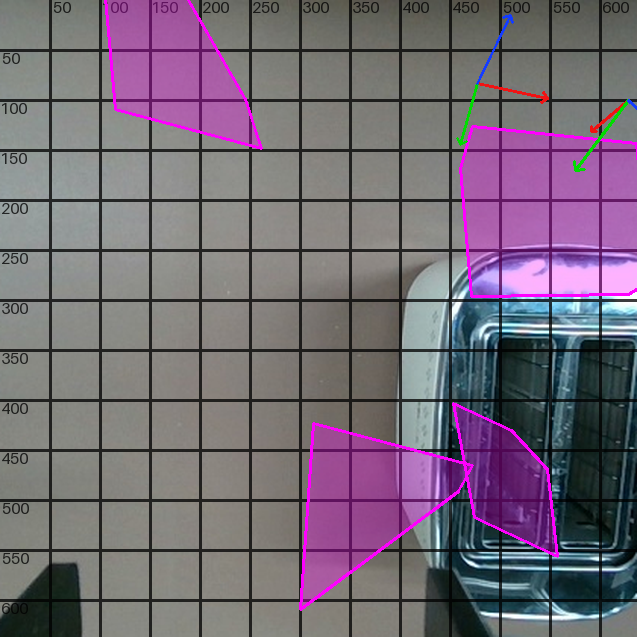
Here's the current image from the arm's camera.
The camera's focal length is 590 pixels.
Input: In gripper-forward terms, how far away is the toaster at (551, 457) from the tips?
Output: Along the tool axis, the toaster at (551, 457) sits beyond the tool tip by 21.9 cm.
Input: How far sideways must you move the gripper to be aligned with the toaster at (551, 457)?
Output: The side-to-side move that centers the gripper on the toaster at (551, 457) is 18.1 cm right.
